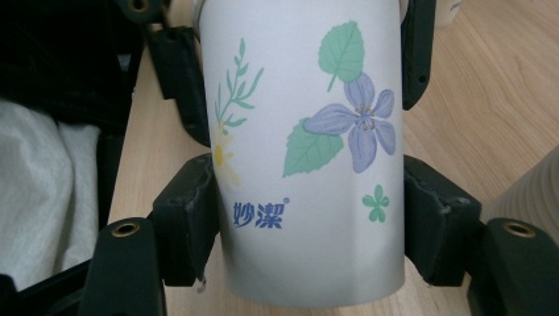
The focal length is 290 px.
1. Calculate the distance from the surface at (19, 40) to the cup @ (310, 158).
Approx. 34.3 cm.
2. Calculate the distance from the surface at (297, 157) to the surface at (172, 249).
Approx. 3.6 cm.
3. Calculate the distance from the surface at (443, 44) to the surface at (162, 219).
Approx. 29.7 cm.
